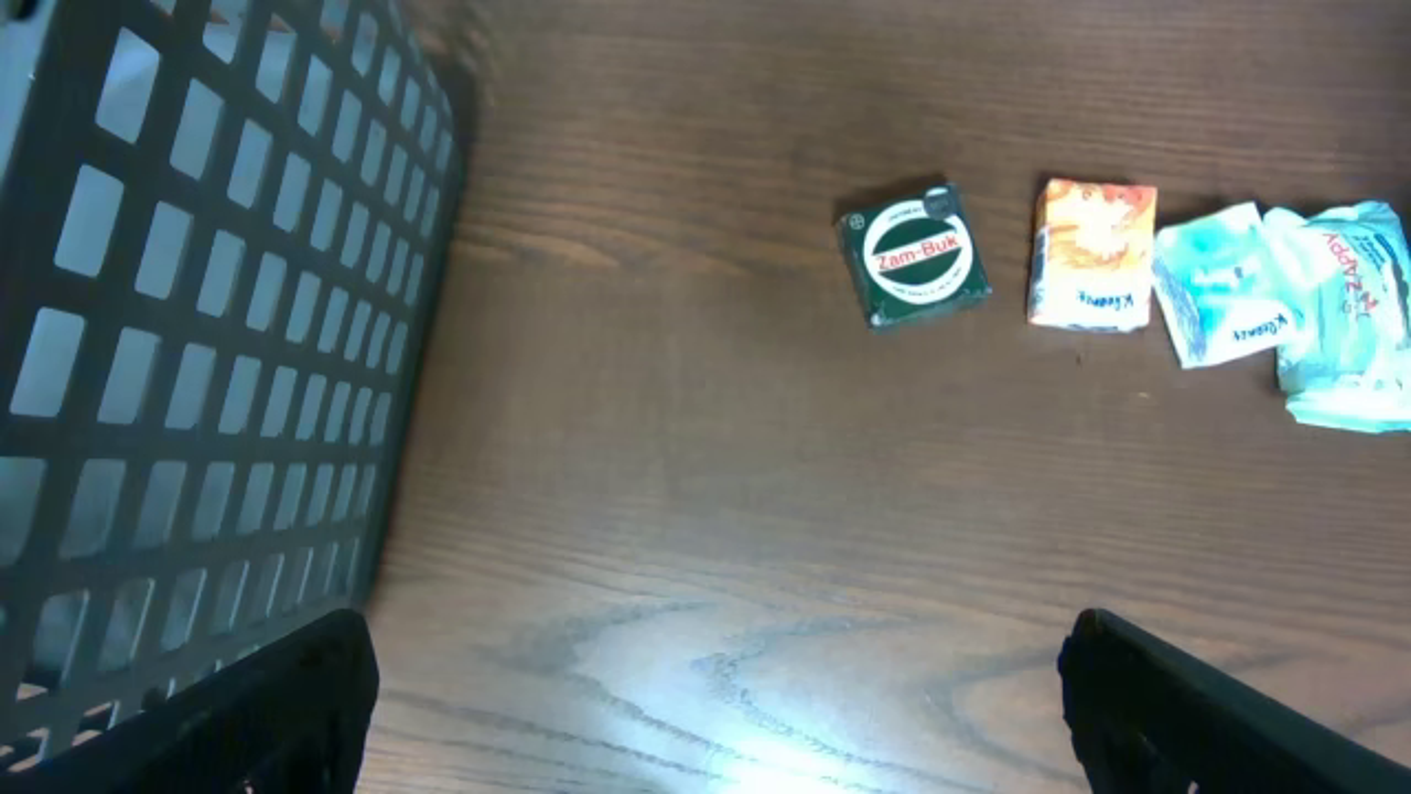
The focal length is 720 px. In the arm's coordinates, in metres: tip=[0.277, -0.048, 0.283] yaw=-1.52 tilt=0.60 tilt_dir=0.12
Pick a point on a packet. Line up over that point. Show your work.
Packet: at (1090, 290)
Spot straight below the gripper: (732, 542)
Gap right in the image ~ 0.181 m
Gap up in the image ~ 0.130 m
Image right, in the arm's axes = (cos(yaw), sin(yaw)) = (cos(-1.52), sin(-1.52)) = (0.051, -0.999)
Image up, in the arm's axes = (-sin(yaw), cos(yaw)) = (0.999, 0.051)
Move = gap right * image right + gap up * image up = 0.181 * (0.051, -0.999) + 0.130 * (0.999, 0.051) = (0.139, -0.174) m
Target = tip + move = (0.277, -0.048) + (0.139, -0.174) = (0.416, -0.222) m
Length of the move = sqrt(0.139**2 + (-0.174)**2) = 0.223 m
Already lined up (within 0.02 m)? 0.223 >= 0.02, so no
